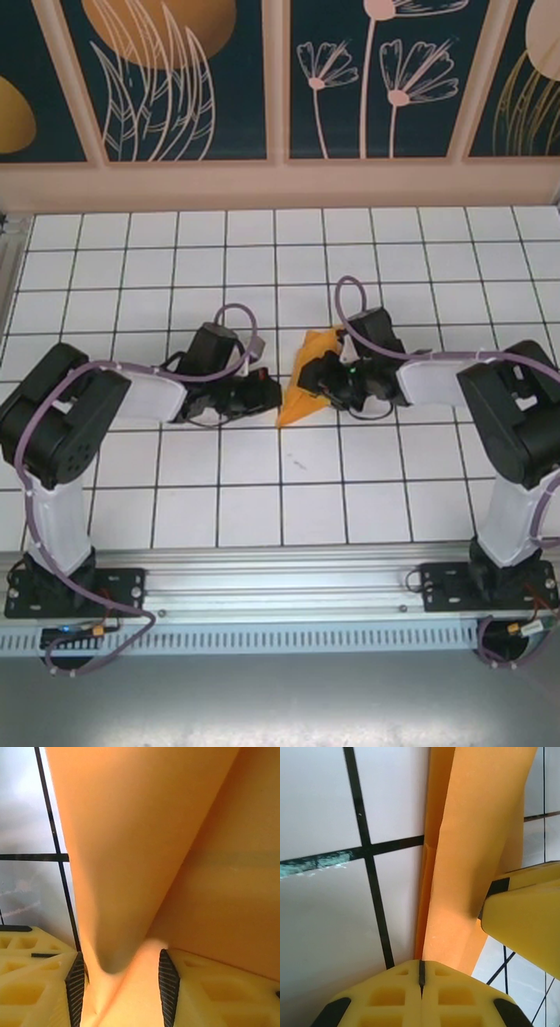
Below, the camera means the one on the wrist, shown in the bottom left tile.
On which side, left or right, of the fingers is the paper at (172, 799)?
right
